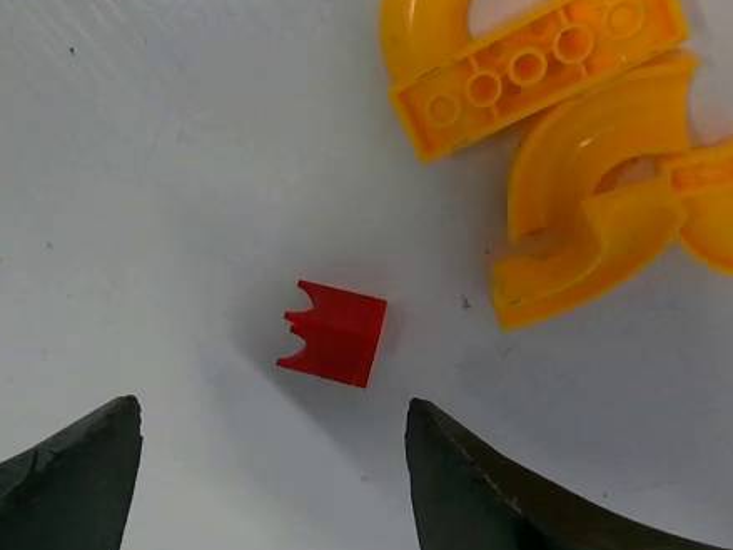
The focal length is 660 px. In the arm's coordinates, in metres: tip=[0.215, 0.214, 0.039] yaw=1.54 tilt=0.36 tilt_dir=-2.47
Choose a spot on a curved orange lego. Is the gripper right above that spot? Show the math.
Curved orange lego: at (611, 15)
Spot straight below the gripper: (288, 368)
Gap right in the picture: about 0.057 m
Gap up in the picture: about 0.081 m
Picture right, in the arm's axes = (cos(yaw), sin(yaw)) = (cos(1.54), sin(1.54)) = (0.031, 1.000)
Picture up, in the arm's axes = (-sin(yaw), cos(yaw)) = (-1.000, 0.031)
Move = gap right * picture right + gap up * picture up = 0.057 * (0.031, 1.000) + 0.081 * (-1.000, 0.031) = (-0.079, 0.060) m
New position = tip + move = (0.215, 0.214) + (-0.079, 0.060) = (0.136, 0.274) m
Length of the move = sqrt((-0.079)^2 + 0.060^2) = 0.099 m
Lined up (within 0.02 m)? 0.099 >= 0.02, so no
